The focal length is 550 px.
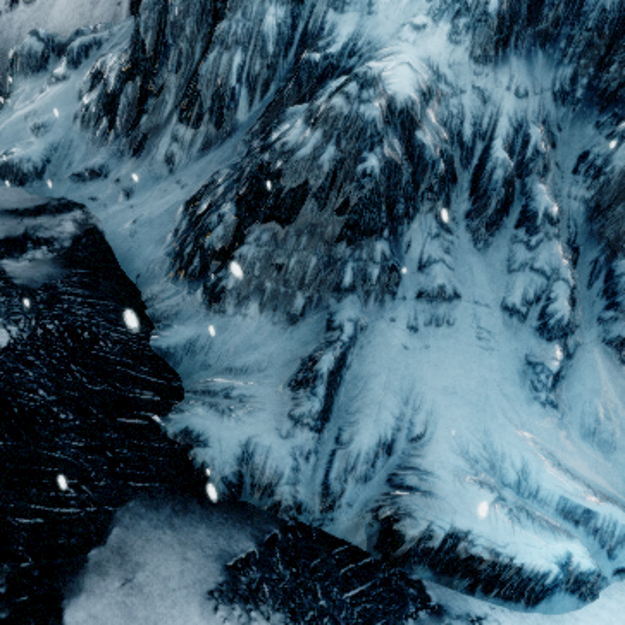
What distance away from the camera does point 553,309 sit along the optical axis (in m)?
7.46

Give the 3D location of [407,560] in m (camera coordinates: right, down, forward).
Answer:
(1.01, 2.70, 5.73)

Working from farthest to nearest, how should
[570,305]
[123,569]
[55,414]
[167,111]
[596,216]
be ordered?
[167,111] > [596,216] > [570,305] > [55,414] > [123,569]

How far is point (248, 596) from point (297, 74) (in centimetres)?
661

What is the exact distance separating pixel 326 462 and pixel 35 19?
398 inches

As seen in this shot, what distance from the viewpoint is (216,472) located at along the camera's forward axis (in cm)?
562

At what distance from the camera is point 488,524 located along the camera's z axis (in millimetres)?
5643

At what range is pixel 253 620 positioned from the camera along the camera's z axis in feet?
15.1

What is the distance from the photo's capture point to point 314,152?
6.66 metres

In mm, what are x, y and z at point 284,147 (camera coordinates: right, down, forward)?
(-359, -1879, 6822)

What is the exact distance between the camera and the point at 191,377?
6.76 m

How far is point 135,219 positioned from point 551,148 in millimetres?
5974

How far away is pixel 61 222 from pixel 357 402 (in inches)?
207

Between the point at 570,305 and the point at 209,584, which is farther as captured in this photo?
the point at 570,305

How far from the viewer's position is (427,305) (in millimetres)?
7256

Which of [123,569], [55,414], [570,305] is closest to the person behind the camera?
[123,569]

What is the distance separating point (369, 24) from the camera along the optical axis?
8135 millimetres

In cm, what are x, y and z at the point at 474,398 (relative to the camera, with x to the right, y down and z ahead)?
(195, 110, 685)

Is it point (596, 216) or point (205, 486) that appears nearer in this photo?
point (205, 486)

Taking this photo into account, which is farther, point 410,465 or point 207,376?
point 207,376

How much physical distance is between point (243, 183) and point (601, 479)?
586 centimetres

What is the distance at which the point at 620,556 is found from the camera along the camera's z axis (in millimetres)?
6361

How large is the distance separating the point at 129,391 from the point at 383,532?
127 inches
